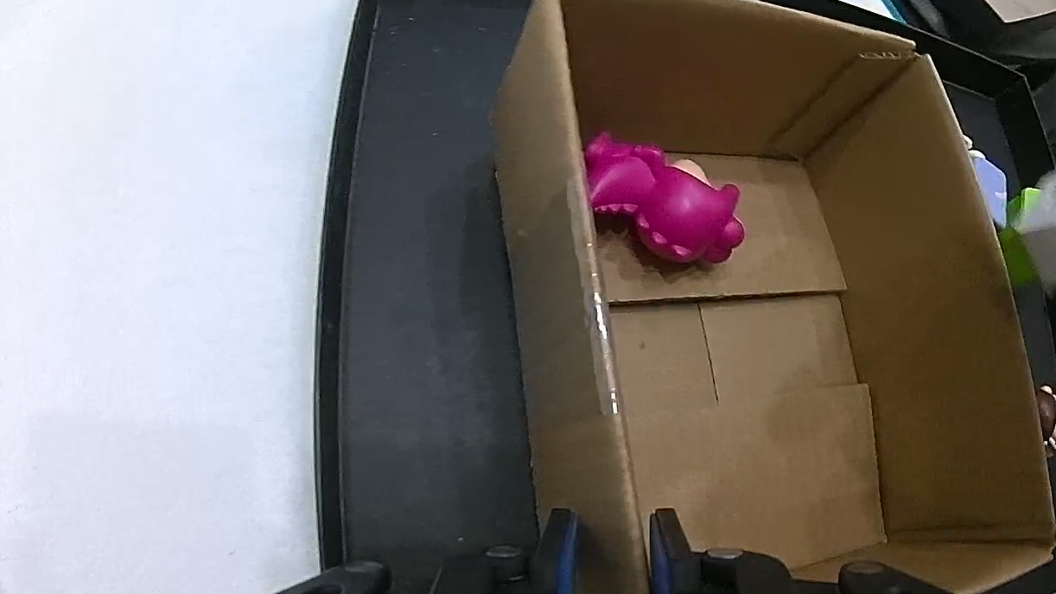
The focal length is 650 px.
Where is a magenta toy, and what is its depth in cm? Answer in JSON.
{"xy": [682, 216], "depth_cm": 22.5}
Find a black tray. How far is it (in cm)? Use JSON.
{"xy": [423, 450], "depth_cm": 22.8}
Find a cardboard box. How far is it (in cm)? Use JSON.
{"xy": [826, 396], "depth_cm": 26.0}
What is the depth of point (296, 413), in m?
0.218
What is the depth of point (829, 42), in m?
0.208
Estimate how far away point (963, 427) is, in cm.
22.2
